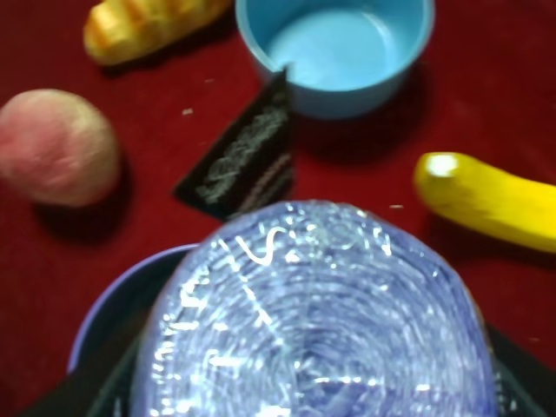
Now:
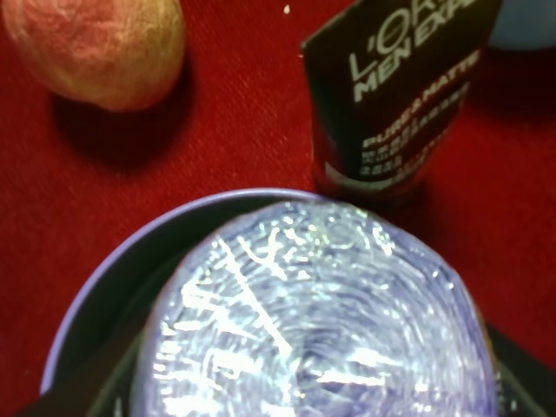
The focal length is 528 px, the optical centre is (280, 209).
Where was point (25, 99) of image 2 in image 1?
[14, 207]
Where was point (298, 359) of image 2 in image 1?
moved
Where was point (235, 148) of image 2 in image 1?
[166, 215]
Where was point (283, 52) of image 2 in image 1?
[189, 142]
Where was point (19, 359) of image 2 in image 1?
[43, 385]
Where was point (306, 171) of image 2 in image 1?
[217, 223]
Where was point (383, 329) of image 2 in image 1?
moved
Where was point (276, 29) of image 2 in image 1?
[182, 127]
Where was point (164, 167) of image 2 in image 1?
[119, 237]
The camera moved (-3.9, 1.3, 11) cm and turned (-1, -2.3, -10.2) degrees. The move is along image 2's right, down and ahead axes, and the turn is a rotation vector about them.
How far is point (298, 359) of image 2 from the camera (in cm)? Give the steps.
In image 1: it moved, so can't triangulate
Estimated depth ≈ 8.2 cm
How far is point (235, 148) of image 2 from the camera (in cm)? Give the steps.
In image 1: (166, 215)
Lens distortion: small
With the camera's turn undone = (166, 215) rotated by (1, 2.3, 10.2) degrees = (189, 188)
Parallax in x = 189 − 235 = -46 px
Pixels from centre = 189 − 280 = -91 px
Depth = (focal length × move right − pixels from centre × move ahead) ÷ parallax = (528 × (-3.9) − (-91) × 11) ÷ (-46) = (-2059.2 − (-1001)) ÷ (-46) = -1058.2 ÷ (-46) = 23.0 cm
